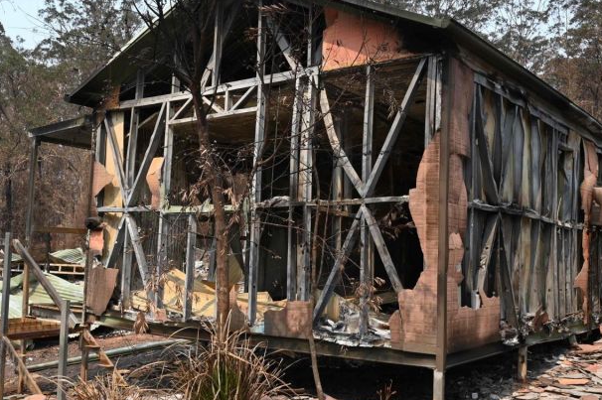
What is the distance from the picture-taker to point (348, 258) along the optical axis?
23.0ft

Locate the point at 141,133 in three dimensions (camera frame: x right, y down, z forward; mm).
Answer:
(-2531, -1056, 10307)

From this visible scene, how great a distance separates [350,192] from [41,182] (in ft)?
101

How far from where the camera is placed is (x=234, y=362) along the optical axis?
5.63 m

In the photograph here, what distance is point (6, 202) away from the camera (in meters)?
31.9

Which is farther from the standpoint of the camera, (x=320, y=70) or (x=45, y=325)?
(x=45, y=325)

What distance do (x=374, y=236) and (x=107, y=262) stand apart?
440cm

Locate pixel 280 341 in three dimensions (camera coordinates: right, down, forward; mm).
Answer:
(-243, 1637, 7660)

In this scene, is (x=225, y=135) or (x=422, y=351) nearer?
(x=422, y=351)

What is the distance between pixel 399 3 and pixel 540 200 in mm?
26801

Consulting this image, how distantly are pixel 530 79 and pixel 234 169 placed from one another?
4017 millimetres

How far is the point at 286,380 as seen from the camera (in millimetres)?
8784

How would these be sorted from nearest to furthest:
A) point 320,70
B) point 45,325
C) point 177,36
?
point 177,36 → point 320,70 → point 45,325

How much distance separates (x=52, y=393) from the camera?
26.2 ft

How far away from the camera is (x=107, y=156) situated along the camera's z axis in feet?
32.6

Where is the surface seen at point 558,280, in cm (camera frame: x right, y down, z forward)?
(386, 121, 1034)

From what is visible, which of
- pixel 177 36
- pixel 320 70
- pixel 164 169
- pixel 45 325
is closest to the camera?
pixel 177 36

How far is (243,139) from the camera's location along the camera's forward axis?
427 inches

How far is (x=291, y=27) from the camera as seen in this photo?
26.9 feet

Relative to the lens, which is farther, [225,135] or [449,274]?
[225,135]

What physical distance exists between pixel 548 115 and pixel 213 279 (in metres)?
5.53

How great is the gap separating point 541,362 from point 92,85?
8031mm

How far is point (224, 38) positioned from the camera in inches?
342
